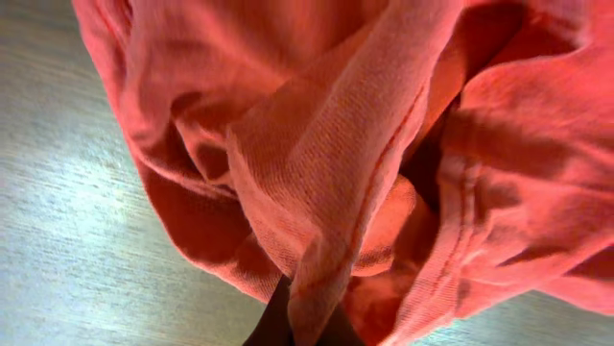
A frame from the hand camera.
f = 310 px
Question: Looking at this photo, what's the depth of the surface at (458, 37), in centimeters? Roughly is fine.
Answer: Somewhere near 11 cm.

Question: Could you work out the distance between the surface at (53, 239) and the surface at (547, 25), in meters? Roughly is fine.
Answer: About 0.25 m, straight-line.

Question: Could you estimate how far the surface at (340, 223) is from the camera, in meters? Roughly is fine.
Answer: 0.08 m, roughly.

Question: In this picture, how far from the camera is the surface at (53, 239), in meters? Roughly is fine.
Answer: 0.17 m from the camera.

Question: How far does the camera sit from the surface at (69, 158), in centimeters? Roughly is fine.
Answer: Looks like 15 cm.

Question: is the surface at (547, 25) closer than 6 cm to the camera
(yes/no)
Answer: No.

